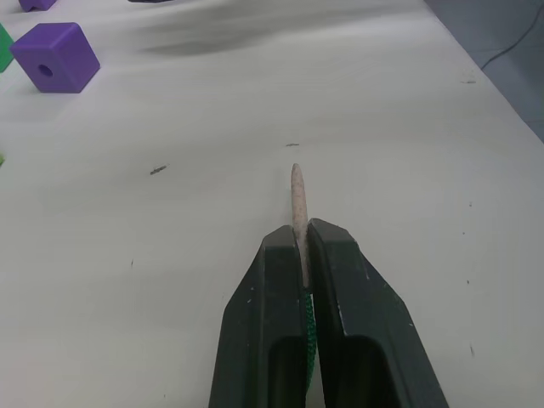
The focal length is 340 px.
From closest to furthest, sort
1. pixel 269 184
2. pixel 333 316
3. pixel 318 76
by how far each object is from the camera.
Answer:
pixel 333 316 < pixel 269 184 < pixel 318 76

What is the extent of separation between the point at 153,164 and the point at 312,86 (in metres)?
0.092

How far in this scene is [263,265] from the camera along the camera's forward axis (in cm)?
7.1

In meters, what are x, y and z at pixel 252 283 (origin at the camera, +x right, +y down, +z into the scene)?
(-0.004, 0.017, 0.071)

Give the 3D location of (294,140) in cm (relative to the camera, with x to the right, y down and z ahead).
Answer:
(1.0, -2.9, 15.3)

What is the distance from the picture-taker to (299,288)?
0.215 feet

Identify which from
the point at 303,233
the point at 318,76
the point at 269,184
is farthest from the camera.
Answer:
the point at 318,76

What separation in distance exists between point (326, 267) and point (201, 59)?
18.4cm

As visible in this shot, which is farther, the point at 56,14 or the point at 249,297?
the point at 56,14

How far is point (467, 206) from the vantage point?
0.124 m

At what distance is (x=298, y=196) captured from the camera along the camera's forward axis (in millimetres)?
115

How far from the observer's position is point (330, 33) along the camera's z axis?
21.3 centimetres

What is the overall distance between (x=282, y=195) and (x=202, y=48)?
0.460 ft

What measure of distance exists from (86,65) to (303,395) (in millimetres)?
223

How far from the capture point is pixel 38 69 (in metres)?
0.192

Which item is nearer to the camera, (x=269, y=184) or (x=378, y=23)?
(x=269, y=184)

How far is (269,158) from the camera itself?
0.147 m

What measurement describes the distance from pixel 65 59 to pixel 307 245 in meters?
0.184

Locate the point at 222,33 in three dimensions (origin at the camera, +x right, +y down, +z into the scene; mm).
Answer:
(-34, -116, 228)

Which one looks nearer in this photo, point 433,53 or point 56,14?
point 433,53

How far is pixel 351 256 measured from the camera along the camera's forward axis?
7.3 cm

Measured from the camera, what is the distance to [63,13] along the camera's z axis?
28.8 centimetres
